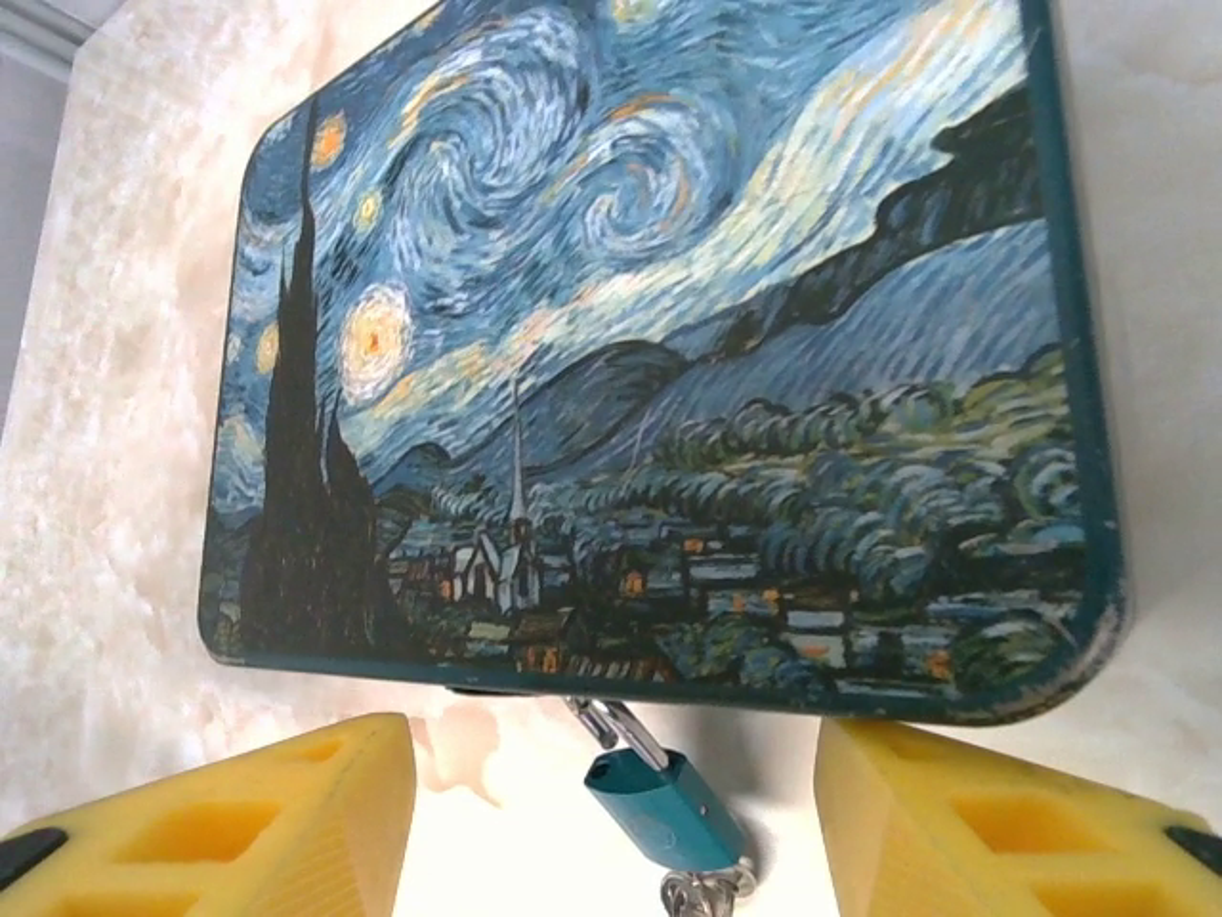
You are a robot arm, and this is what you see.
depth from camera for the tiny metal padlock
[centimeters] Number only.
14.0
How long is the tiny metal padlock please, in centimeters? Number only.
3.0
